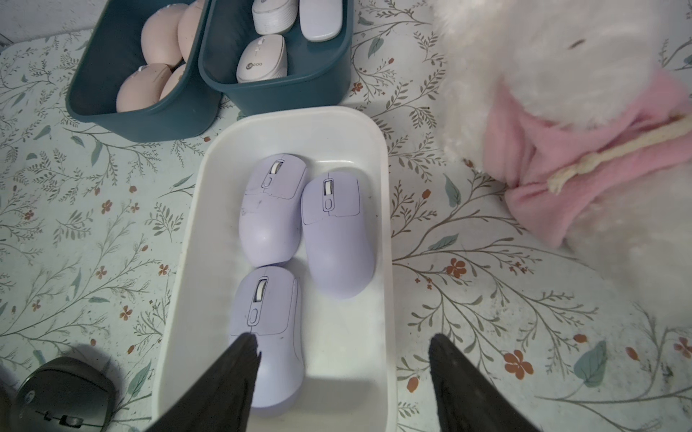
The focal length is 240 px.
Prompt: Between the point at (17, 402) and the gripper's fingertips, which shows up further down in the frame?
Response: the point at (17, 402)

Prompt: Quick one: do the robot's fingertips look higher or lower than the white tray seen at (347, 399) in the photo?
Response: higher

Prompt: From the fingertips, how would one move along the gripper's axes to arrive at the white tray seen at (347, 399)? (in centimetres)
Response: right 0.3cm, then down 12.9cm, then forward 5.1cm

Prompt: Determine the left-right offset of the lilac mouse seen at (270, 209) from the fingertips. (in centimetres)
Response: left 6.8cm

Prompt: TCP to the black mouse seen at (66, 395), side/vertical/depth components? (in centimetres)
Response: left 25.0cm, then down 14.7cm, then forward 6.2cm

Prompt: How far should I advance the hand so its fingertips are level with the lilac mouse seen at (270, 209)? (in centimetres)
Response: 13.5cm

